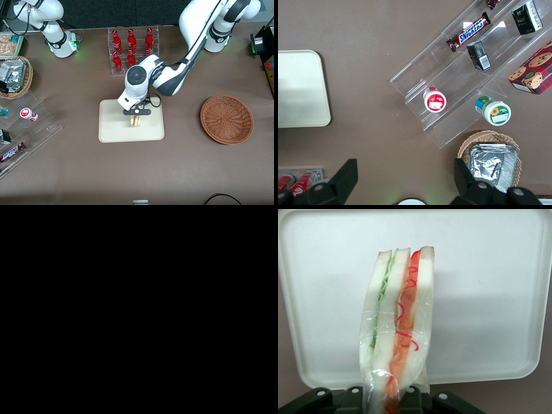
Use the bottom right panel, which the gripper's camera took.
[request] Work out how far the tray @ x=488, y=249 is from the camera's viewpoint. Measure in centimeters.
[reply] It's roughly 28.1 cm from the lens.
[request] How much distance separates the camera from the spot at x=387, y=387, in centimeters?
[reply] Roughly 10.3 cm from the viewpoint.
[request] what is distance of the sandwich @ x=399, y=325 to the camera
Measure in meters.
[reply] Depth: 0.122 m.
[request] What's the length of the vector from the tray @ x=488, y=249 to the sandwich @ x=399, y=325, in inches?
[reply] Straight line: 8.6 in.
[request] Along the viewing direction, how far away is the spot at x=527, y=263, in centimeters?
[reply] 28.9 cm from the camera.
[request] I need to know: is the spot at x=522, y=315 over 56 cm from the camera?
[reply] No.
